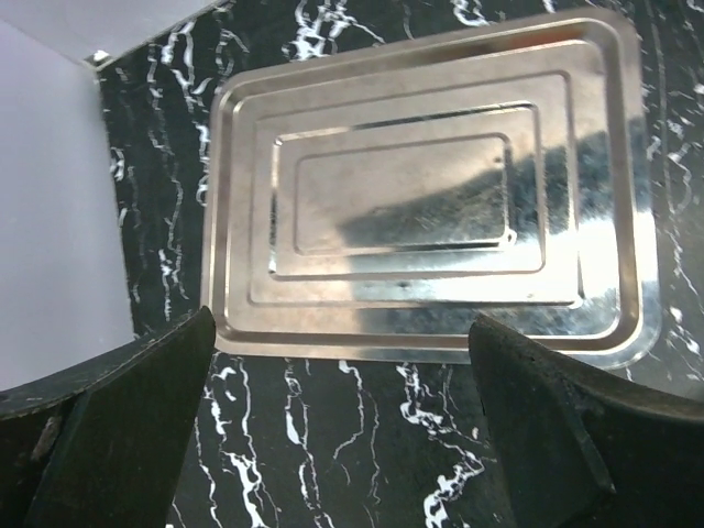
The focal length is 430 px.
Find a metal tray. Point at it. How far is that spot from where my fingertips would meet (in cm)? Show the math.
Where the fingertips would meet: at (338, 321), depth ≈ 14.9 cm
Metal tray: at (407, 189), depth ≈ 34.6 cm
Forward = object depth - fingertip depth = 34.6 - 14.9 = 19.7 cm
Right of the fingertips ≈ 5.3 cm
Down from the fingertips ≈ -8.0 cm
Total distance = √(forward² + right² + down²) = √(19.7² + 5.3² + (-8.0)²) = 21.9 cm
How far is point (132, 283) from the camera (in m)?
0.427
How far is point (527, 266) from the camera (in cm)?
31.0
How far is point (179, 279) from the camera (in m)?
0.408
